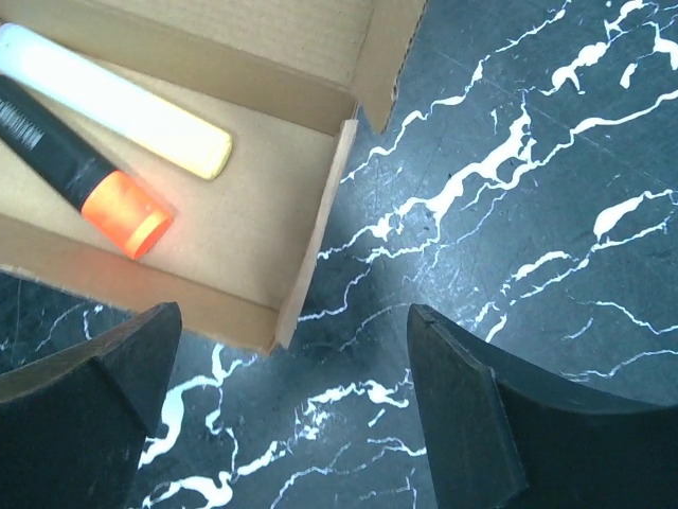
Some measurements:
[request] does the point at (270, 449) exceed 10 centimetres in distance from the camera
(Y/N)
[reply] Y.
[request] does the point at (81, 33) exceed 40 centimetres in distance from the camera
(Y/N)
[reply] N.
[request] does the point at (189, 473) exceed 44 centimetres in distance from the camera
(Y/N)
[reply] N.
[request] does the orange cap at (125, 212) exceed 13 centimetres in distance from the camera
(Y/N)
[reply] Y.
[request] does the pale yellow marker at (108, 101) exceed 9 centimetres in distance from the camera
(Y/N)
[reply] Y.
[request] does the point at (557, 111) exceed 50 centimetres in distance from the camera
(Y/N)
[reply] N.
